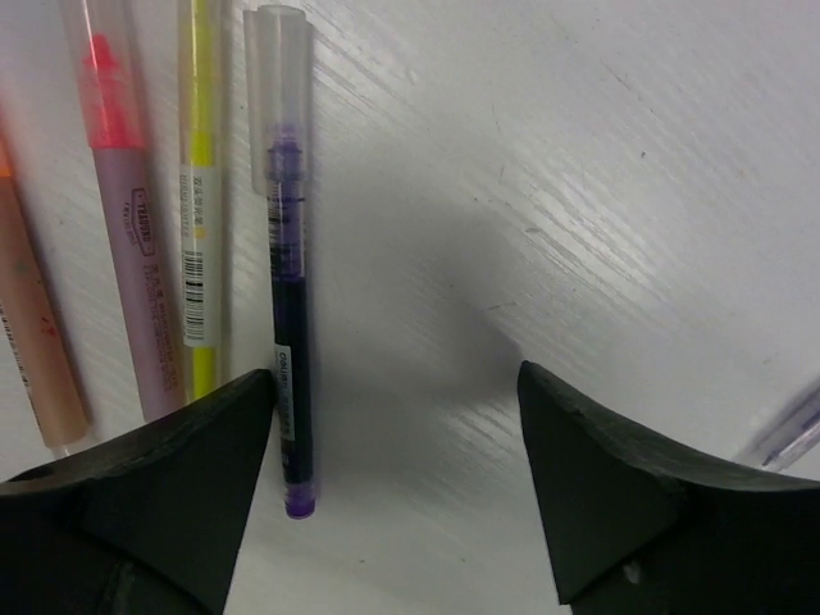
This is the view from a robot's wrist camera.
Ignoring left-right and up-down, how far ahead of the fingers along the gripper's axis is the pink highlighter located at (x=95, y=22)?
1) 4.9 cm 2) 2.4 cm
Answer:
1
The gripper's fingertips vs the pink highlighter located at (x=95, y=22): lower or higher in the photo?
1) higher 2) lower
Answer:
2
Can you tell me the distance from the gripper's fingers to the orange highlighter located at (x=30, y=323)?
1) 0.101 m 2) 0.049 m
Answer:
1
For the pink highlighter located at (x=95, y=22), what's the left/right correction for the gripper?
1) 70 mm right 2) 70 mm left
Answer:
2
